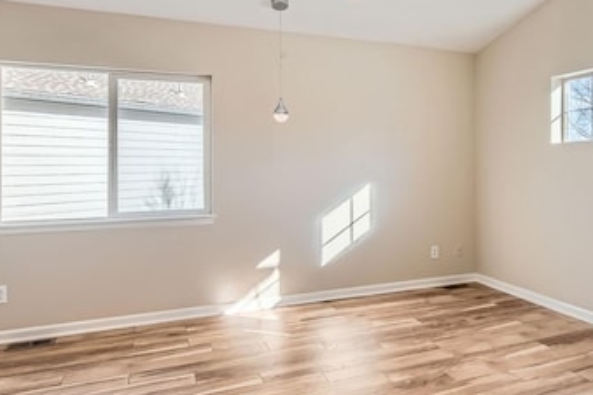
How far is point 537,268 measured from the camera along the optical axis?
169 inches

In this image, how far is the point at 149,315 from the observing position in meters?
4.27

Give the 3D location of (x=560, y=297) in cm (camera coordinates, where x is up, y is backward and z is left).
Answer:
(-89, -404, -236)

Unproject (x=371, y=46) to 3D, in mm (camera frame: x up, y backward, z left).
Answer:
(1526, -4665, -770)

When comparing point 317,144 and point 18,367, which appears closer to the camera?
point 18,367

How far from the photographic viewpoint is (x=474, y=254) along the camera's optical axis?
5.19m

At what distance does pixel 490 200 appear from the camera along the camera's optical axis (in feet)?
16.0

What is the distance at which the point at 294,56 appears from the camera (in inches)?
175

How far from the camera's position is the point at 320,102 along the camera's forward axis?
4550mm

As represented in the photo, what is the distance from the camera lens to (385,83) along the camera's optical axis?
4.74m

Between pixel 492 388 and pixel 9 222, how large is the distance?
3594 mm

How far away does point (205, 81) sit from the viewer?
4324mm

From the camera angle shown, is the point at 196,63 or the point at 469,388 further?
the point at 196,63

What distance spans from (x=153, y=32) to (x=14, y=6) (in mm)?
949

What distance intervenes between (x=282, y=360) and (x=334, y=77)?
8.53ft

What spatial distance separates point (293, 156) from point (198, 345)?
1785mm

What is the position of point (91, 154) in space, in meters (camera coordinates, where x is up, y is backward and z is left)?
(0.36, -4.14, 1.61)

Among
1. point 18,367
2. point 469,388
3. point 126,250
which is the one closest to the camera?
point 469,388

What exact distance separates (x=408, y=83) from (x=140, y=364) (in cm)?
343

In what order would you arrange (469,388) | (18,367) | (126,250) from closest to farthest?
(469,388) < (18,367) < (126,250)

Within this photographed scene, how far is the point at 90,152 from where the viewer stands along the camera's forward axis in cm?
414

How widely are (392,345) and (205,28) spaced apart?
3.02 metres
